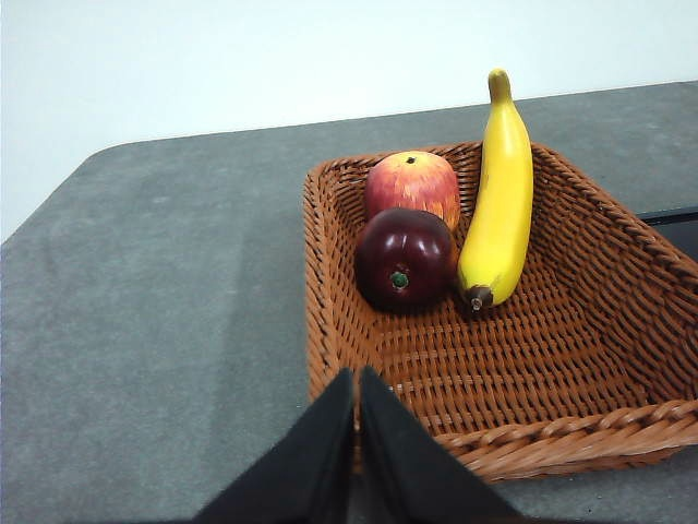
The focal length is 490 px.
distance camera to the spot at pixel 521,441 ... 18 cm
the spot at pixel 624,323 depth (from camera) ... 28 cm
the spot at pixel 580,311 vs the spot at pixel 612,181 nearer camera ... The spot at pixel 580,311
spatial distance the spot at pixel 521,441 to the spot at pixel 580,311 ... 15 cm
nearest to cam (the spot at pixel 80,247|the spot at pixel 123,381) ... The spot at pixel 123,381
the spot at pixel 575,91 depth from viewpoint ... 73 cm
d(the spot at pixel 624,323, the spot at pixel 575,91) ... 56 cm
